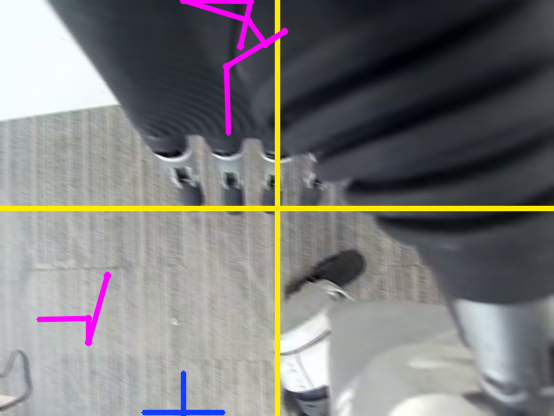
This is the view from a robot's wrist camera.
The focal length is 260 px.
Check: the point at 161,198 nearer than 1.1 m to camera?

yes

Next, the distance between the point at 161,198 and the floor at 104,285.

about 0.223 m

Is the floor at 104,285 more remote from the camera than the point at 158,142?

yes

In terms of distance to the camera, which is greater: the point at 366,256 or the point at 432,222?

the point at 366,256

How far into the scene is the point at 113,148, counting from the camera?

about 0.565 m

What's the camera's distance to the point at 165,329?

about 0.551 m

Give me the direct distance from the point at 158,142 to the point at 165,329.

about 0.563 m

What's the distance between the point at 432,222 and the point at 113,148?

about 0.656 m

